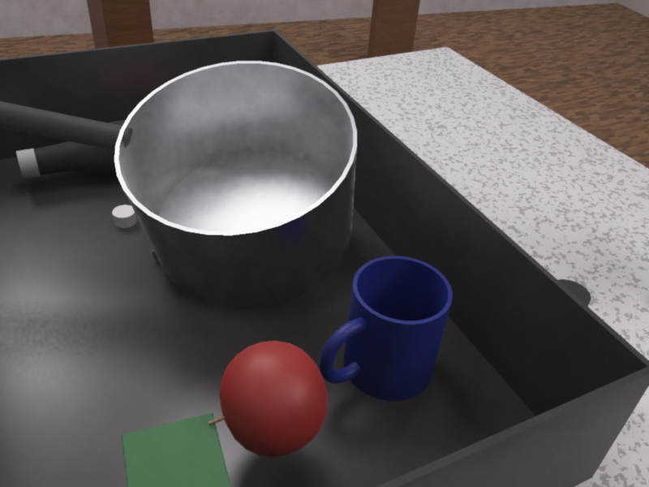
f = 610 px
At what distance from the camera does the mug seen at [387, 342] appear? -> Approximately 0.441 m.
Is the spot at pixel [425, 196] nearer the camera than the spot at pixel [275, 385] is? (Y/N) -> N
What's the distance to the cap seen at [124, 216] from the camera position? -> Somewhere near 0.624 m.
So how far is the cap seen at [124, 216] from the mug seen at [387, 342]? -> About 0.325 m.
quick q: the spot at pixel [434, 400] under 0.7 m from the cam? (Y/N) -> Y
What's the distance to the spot at pixel [432, 283] from the camera position? -> I'd estimate 0.479 m.
I want to know how far the spot at pixel [123, 196] is from the camera. -> Estimated at 0.673 m.
